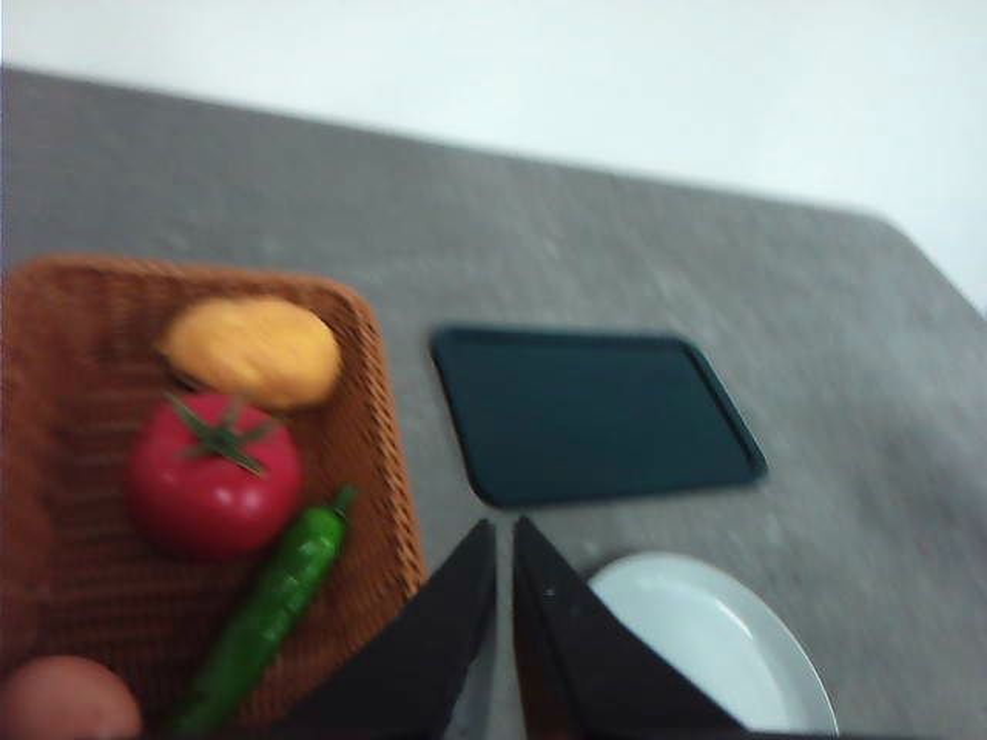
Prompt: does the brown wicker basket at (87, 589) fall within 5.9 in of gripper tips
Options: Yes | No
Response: No

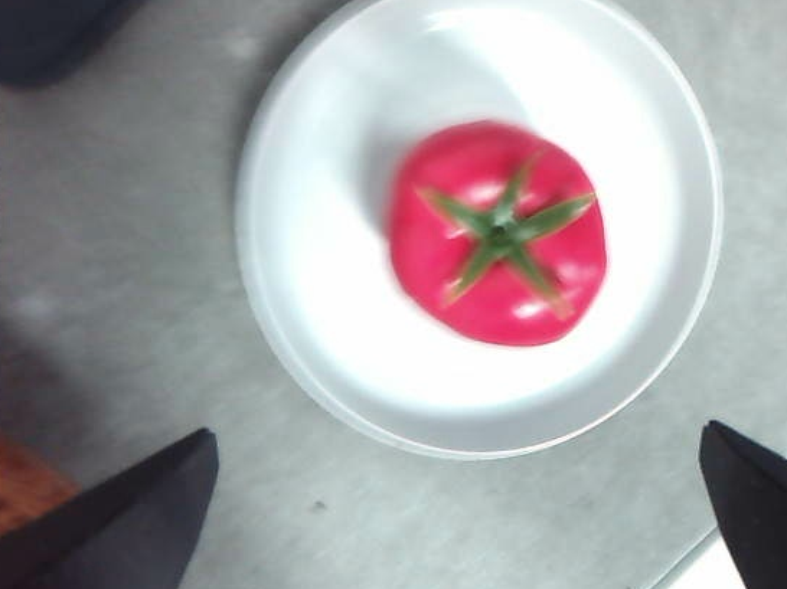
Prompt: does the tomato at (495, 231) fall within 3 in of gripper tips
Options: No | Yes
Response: No

